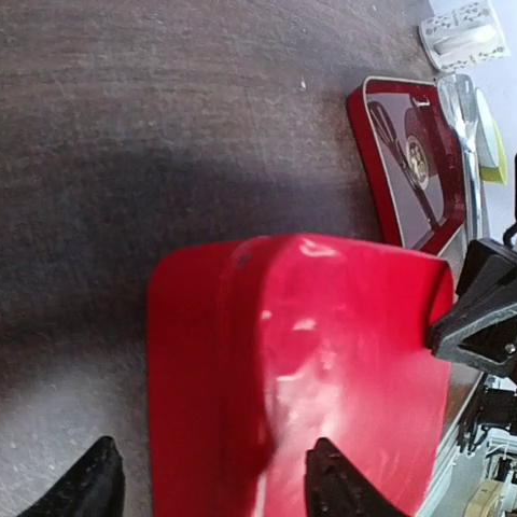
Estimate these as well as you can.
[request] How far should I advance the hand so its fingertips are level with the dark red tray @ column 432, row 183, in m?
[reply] 0.287 meters
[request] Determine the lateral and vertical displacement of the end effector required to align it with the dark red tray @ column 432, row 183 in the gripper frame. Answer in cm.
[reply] Right 23.9 centimeters, up 3.3 centimeters
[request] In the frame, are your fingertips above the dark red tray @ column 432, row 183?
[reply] No
